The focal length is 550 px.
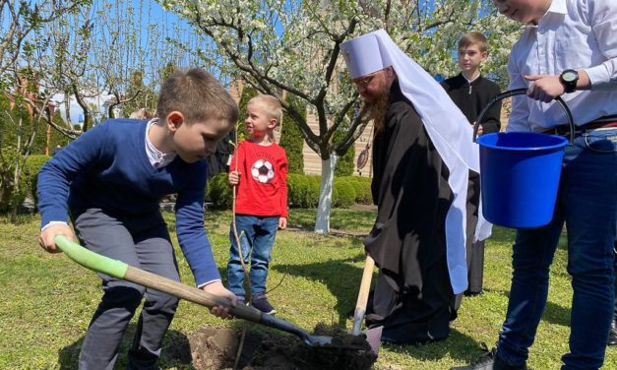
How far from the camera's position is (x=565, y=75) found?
7.36ft

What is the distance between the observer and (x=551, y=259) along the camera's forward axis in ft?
8.92

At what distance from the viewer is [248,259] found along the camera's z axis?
4816 mm

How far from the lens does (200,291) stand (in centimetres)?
218

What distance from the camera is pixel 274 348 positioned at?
2.90 m

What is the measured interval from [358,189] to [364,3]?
8.61 meters

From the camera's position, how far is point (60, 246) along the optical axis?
2.02 m

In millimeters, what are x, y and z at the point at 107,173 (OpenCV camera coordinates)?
(-892, -50, 2436)

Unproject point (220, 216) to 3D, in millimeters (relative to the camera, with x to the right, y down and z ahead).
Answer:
(-1756, 641, 10992)

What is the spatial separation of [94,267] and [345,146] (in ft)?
23.2

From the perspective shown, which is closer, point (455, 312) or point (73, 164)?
point (73, 164)

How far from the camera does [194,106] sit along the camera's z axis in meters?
2.33

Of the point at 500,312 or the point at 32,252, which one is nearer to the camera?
the point at 500,312

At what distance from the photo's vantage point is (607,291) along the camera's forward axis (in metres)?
2.44

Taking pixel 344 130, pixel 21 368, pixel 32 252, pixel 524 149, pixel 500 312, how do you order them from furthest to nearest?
pixel 344 130 → pixel 32 252 → pixel 500 312 → pixel 21 368 → pixel 524 149

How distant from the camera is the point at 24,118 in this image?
10406mm

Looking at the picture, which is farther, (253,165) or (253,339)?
(253,165)

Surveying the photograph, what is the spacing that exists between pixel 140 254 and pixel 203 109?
80 centimetres

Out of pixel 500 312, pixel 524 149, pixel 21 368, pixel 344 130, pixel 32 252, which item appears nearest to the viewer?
pixel 524 149

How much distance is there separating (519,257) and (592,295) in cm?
42

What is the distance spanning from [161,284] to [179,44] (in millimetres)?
9088

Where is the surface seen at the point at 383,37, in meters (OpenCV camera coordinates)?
(0.47, -0.93, 3.48)

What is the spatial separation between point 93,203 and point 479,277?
3.47m
